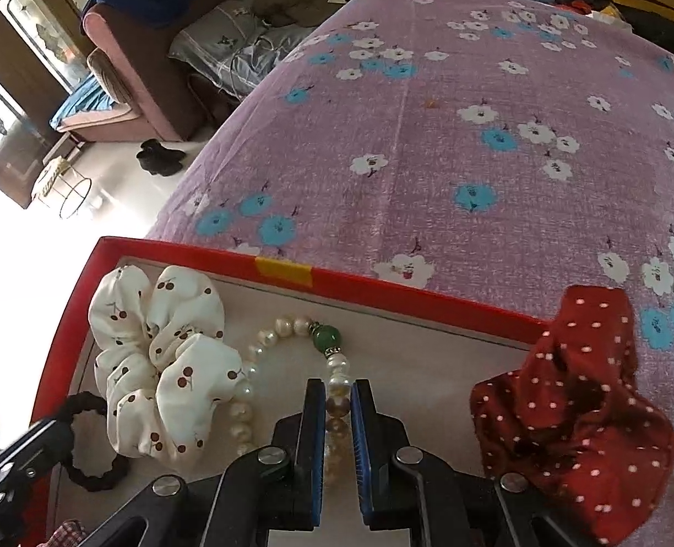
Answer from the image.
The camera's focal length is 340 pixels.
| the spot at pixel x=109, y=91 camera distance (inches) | 46.6 |
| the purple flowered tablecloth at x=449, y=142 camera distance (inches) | 7.6 |
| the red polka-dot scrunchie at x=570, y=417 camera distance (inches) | 2.8 |
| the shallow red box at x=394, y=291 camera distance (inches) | 5.0 |
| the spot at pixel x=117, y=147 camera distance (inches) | 73.3 |
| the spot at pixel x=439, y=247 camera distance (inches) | 6.4 |
